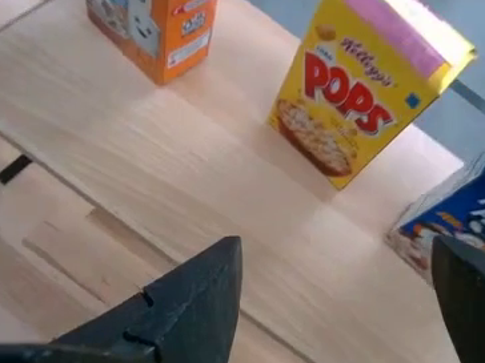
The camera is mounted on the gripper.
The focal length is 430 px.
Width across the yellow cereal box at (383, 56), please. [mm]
72
